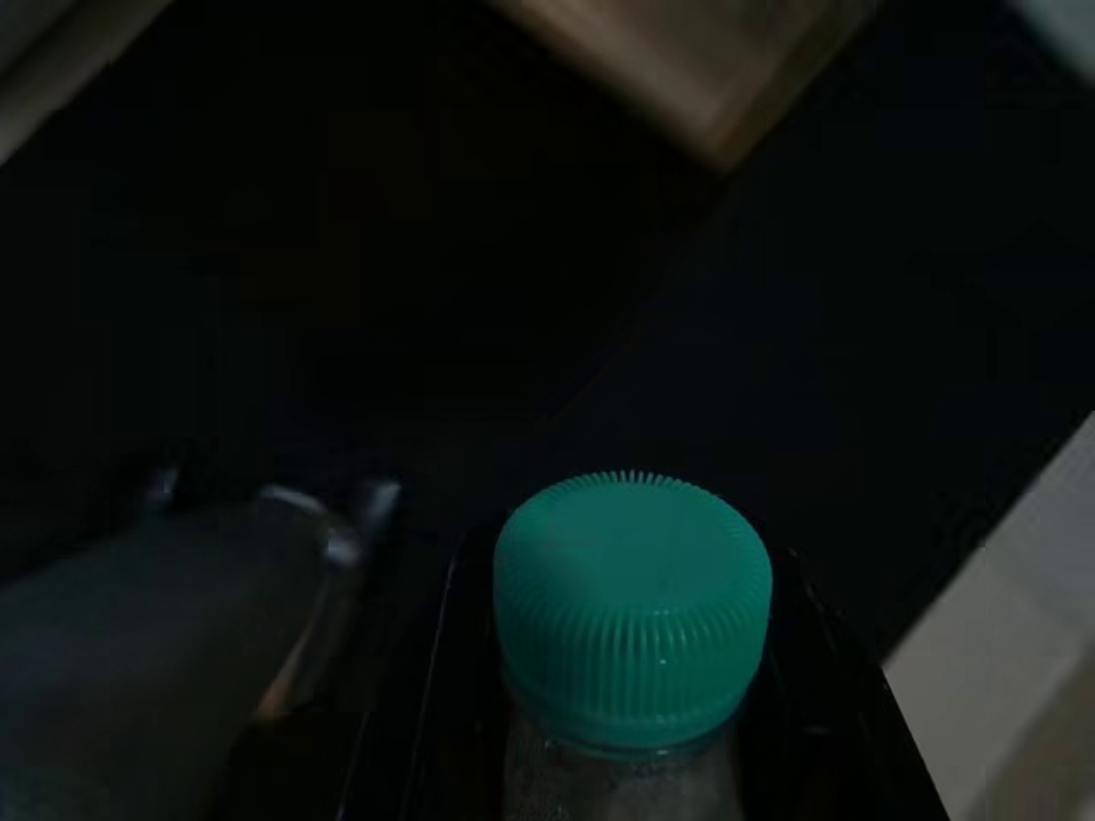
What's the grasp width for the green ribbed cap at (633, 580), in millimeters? 27mm
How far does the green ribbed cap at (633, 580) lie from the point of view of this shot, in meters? 0.066m
